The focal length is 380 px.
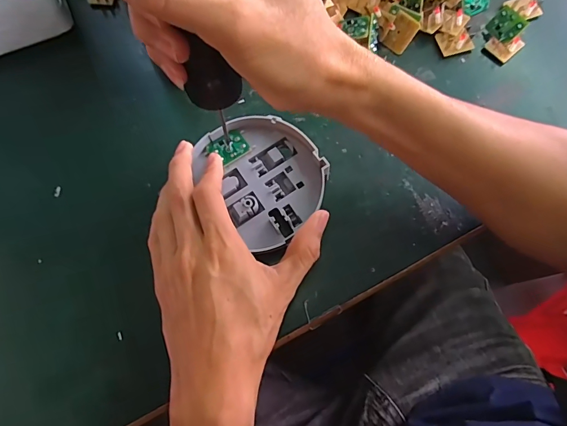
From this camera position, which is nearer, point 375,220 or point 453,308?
point 375,220

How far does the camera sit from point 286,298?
0.25 meters

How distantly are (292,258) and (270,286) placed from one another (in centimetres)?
2.4

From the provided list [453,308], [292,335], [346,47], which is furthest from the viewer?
[453,308]

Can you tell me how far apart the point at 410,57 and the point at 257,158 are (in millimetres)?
172

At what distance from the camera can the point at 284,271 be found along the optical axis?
10.07 inches

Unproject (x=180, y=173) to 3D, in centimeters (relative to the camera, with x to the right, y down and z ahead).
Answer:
(-7.3, -2.8, 27.0)

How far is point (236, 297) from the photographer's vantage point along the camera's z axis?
236 mm

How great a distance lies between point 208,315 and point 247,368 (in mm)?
40

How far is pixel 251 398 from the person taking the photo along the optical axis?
233 mm

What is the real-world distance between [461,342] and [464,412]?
7.8 centimetres

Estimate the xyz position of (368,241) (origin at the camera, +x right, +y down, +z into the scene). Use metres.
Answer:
(0.065, 0.022, 0.289)

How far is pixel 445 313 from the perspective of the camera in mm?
475

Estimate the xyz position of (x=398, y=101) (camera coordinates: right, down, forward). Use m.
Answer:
(0.059, -0.057, 0.193)

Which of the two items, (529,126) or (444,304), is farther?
(444,304)

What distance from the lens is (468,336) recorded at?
451mm

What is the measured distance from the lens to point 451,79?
0.33 m

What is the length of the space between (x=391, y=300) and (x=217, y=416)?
35.0cm

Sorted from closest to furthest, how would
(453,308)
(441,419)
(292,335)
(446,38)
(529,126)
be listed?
(529,126) → (292,335) → (446,38) → (441,419) → (453,308)

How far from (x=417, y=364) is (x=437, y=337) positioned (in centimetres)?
4.2

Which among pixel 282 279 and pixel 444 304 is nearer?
pixel 282 279

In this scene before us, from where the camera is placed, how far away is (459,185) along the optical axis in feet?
0.74

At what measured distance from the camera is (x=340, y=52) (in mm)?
178
